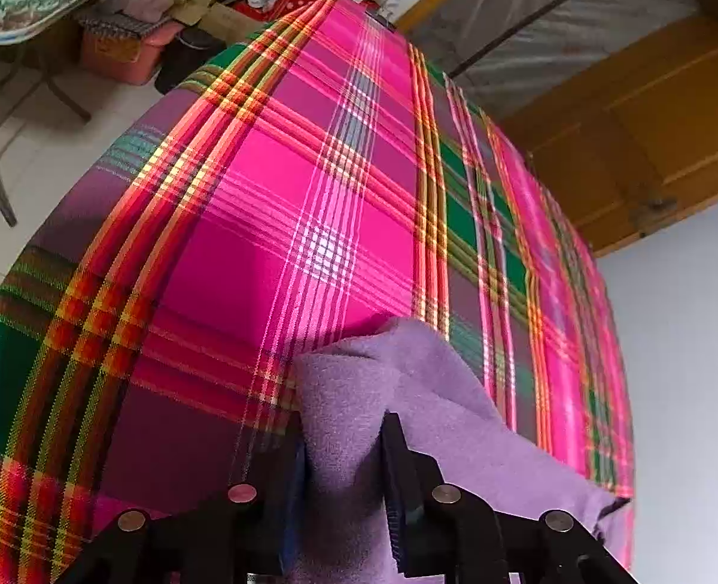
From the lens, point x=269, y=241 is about 14 cm away.
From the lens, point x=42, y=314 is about 8 cm away.
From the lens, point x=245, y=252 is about 14 cm away.
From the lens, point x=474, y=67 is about 151 cm away.
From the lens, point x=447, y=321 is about 21 cm away.
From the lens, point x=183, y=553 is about 6 cm away.
